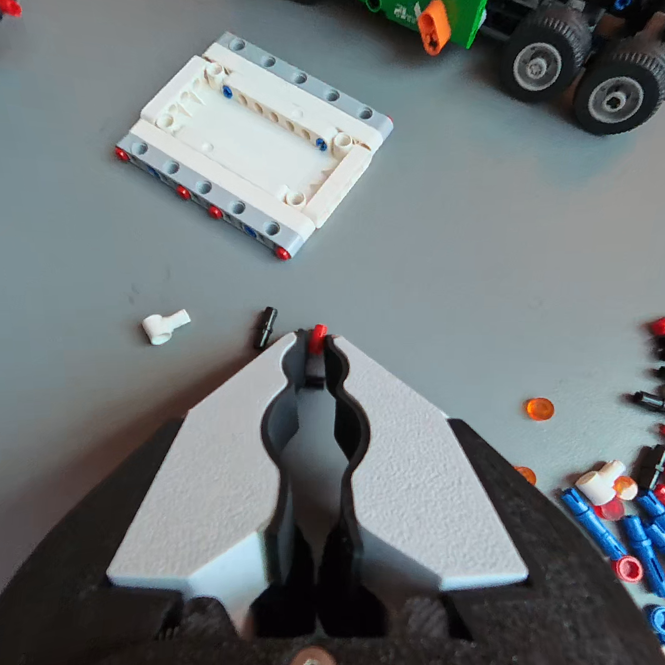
I need to know: is the panel @ (252, 145) nearer the camera than the white connector @ (165, 326) is? Answer: nope
Could you estimate how far the black pin @ (266, 326) is from the camera? (in cm) Answer: 15.3
Is pixel (326, 420) less than 29 cm out from the lens? Answer: yep
In terms of distance to the camera, which is greater: pixel (400, 509) or pixel (3, 448)? Answer: pixel (3, 448)
Along the viewing direction, how far away is pixel (312, 185)? (in cm) Answer: 17.8
What's the as-the-crow-flies distance from pixel (312, 185) to pixel (31, 429)? (in cm) Answer: 13.8
How far does the black pin @ (266, 326) sit from the white connector @ (165, 326)? (in cm) Answer: 3.6
